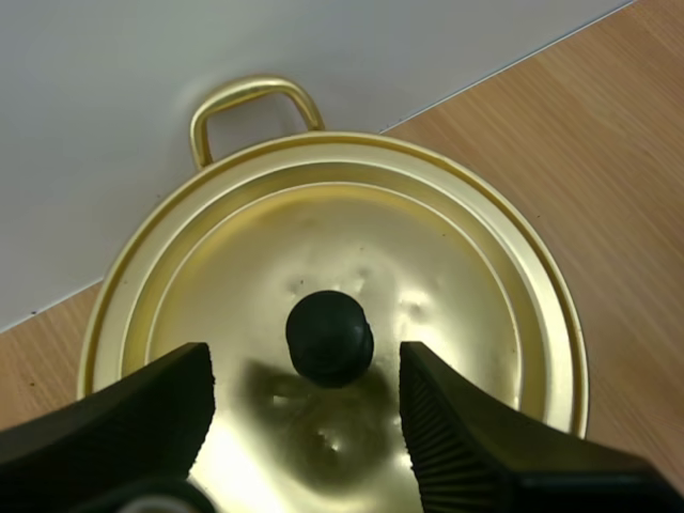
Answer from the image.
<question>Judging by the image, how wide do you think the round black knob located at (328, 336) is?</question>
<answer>Approximately 2.4 centimeters.</answer>
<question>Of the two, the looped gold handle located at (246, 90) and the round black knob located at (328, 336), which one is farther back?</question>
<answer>The looped gold handle is more distant.</answer>
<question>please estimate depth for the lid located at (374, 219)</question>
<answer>16.5 centimeters.</answer>
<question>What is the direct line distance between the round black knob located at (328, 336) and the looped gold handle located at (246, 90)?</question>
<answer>~10.1 centimeters</answer>
